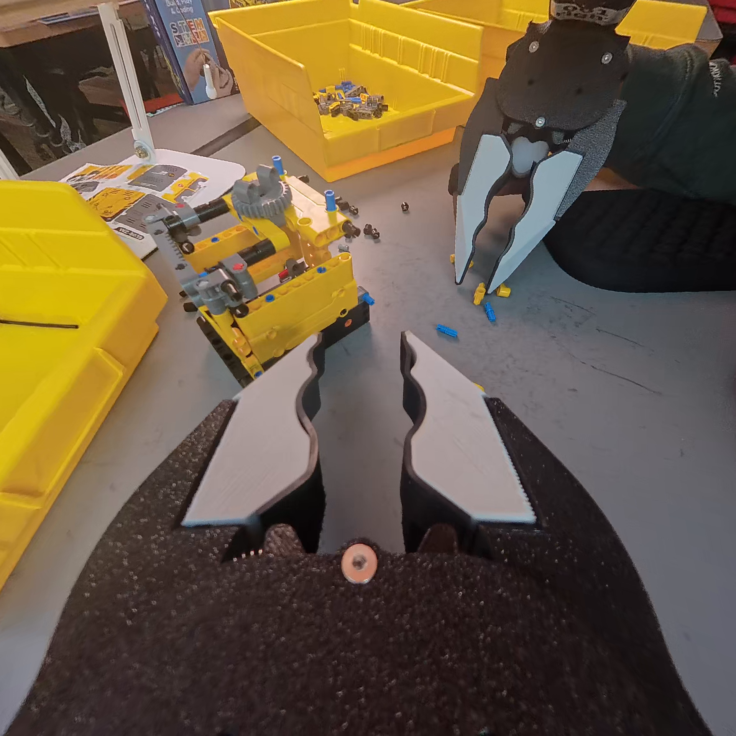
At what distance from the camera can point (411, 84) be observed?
42.2 cm

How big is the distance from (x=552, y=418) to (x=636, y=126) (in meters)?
0.275

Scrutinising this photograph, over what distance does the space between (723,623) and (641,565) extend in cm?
3.3

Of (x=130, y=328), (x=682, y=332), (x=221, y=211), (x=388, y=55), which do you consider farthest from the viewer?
(x=388, y=55)

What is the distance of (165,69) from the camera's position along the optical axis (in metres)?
1.710

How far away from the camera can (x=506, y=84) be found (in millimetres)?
205

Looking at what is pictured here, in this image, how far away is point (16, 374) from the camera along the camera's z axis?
0.711ft

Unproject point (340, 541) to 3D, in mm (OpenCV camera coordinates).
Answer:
(-14, 90, 160)

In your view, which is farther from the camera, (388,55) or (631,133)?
(388,55)

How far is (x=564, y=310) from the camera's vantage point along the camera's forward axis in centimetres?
24.3

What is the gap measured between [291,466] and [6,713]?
0.185m

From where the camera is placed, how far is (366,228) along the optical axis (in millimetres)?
300

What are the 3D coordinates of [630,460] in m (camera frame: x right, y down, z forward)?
(0.152, 0.053, 0.178)

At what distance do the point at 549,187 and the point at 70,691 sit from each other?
293 mm

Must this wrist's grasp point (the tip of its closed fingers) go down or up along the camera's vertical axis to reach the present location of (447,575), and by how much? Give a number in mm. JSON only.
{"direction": "down", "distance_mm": 49}

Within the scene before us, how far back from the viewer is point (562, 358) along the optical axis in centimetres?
21.9

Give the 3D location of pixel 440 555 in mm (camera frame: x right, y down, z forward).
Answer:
(13, 33, 54)

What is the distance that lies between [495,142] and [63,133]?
2.456 metres

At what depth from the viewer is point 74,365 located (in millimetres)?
162

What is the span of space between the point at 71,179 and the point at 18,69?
64.77 inches

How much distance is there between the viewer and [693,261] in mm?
240

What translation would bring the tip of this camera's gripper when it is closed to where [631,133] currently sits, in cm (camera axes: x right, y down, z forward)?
(23.1, -19.1, 11.8)

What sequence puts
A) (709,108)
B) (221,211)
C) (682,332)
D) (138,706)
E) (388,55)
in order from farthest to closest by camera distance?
(388,55), (709,108), (682,332), (221,211), (138,706)

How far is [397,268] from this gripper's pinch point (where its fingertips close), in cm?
14.6

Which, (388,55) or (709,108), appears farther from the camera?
(388,55)

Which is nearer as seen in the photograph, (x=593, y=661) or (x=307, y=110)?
(x=593, y=661)

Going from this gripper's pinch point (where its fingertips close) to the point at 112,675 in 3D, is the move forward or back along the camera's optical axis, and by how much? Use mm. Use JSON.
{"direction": "back", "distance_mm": 112}
